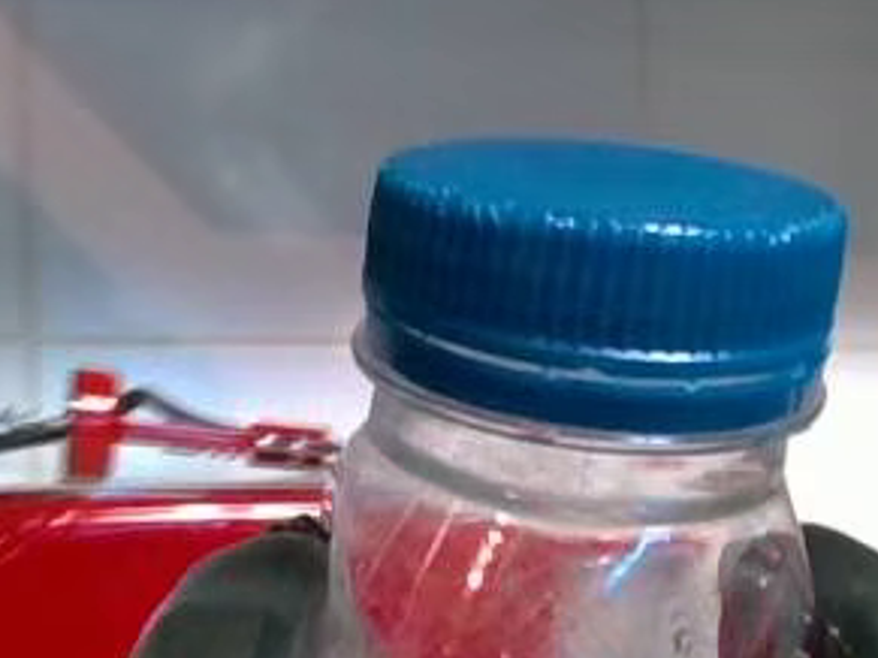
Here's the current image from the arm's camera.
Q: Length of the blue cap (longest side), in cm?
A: 2.9
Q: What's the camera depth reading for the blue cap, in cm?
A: 6.5
